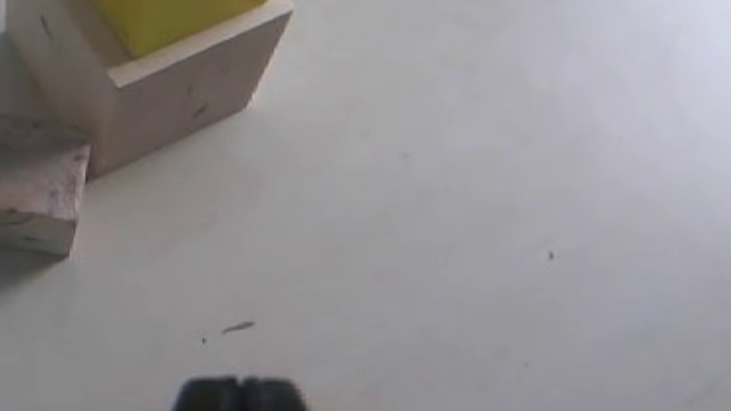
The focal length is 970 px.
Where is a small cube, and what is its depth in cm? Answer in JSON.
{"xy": [32, 165], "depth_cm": 36.2}
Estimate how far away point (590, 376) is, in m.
0.421
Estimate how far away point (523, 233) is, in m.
0.442
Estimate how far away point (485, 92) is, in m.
0.469
